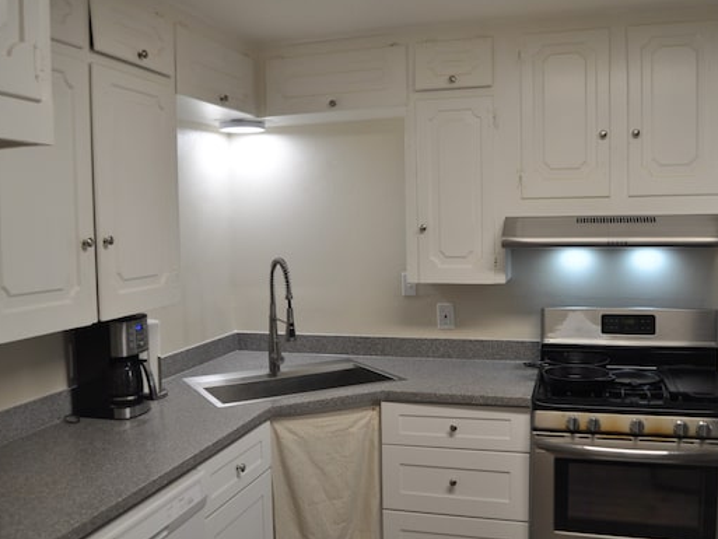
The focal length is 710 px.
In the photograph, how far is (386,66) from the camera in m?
2.98

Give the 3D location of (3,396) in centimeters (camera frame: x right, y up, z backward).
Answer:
(-107, -38, -216)

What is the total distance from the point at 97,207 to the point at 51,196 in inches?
7.8

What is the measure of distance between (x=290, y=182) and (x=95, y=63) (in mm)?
1390

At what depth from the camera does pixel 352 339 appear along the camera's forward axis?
3.40 m

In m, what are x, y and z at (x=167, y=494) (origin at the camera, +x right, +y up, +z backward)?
(-0.50, -0.59, -1.86)

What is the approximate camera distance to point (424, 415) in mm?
2719

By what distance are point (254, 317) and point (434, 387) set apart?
3.84ft

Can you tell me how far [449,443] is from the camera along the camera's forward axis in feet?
8.87

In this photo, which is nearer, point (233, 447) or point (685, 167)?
point (233, 447)

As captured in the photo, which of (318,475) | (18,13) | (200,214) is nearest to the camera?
(18,13)

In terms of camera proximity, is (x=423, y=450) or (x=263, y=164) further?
(x=263, y=164)

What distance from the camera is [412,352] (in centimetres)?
331

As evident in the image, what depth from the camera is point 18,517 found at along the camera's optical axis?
160 centimetres

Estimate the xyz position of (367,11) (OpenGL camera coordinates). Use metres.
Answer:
(0.03, 0.99, -2.74)

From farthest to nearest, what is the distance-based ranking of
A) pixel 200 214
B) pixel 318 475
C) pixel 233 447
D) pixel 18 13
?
pixel 200 214 > pixel 318 475 > pixel 233 447 > pixel 18 13

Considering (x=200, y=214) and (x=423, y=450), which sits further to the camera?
(x=200, y=214)

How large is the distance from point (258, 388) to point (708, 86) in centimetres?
213

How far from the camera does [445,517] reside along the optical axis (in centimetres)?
274

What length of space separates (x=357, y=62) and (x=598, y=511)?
2.02m

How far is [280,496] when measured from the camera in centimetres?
262

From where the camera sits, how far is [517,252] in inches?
124

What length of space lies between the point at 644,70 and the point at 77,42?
2.01m
